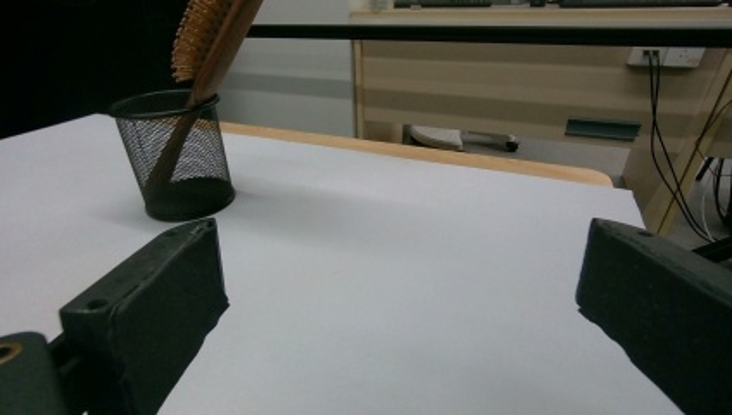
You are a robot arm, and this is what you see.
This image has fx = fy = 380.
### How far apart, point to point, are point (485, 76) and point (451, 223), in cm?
115.7

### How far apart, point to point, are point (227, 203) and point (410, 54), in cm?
120.9

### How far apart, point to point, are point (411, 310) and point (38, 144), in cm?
58.8

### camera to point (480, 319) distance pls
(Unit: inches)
8.9

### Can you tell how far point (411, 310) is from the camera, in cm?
23.5

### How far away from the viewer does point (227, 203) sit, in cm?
35.8

